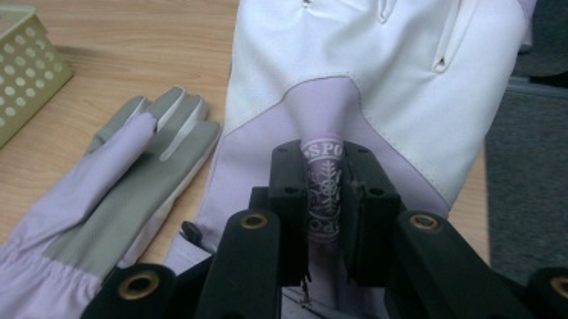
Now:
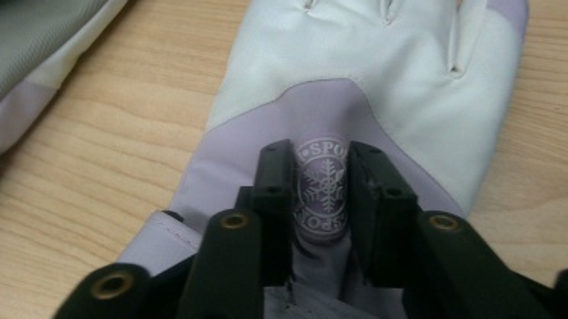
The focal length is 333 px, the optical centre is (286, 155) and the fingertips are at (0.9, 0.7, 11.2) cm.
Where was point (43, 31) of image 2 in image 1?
[163, 184]
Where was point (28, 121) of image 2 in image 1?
[150, 240]
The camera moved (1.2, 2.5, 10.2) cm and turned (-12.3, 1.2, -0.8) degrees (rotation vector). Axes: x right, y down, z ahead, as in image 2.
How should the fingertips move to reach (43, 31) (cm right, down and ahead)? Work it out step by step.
Same point in image 1: (163, 184)
Lens distortion: small
Without the rotation = (163, 184) rotated by (12.3, -1.2, 0.8) degrees = (154, 110)
Parallax in x = 154 - 43 = 111 px
Pixels from centre = 154 - 286 = -132 px
Depth = (focal length · move right - pixels from centre · move ahead) / parallax = (333 · 1.2 - (-132) · 10.2) / 111 = (399.6 - (-1346.4)) / 111 = 1746 / 111 = 15.7 cm
Right of the camera ≈ -11.6 cm
Down from the camera ≈ -6.0 cm
Offset = (right, down, depth) - fingertips = (-11.6, -6.0, 15.7) - (0.9, 0.7, 11.2) = (-12.5, -6.7, 4.5) cm
Between the fingers? no
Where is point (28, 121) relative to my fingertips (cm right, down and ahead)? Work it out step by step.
Same point in image 1: (150, 240)
Lens distortion: small
Without the rotation = (150, 240) rotated by (12.3, -1.2, 0.8) degrees = (145, 165)
Parallax in x = 145 - 28 = 117 px
Pixels from centre = 145 - 286 = -141 px
Depth = (focal length · move right - pixels from centre · move ahead) / parallax = (333 · 1.2 - (-141) · 10.2) / 117 = (399.6 - (-1438.2)) / 117 = 1837.8 / 117 = 15.7 cm
Right of the camera = (x - centre x) · depth / focal length = (28 - 286) · 15.7 / 333 = -12.2 cm
Down from the camera = (y - centre y) · depth / focal length = (121 - 155) · 15.7 / 333 = -1.6 cm
Offset = (right, down, depth) - fingertips = (-12.2, -1.6, 15.7) - (0.9, 0.7, 11.2) = (-13.1, -2.3, 4.5) cm
Between the fingers? no
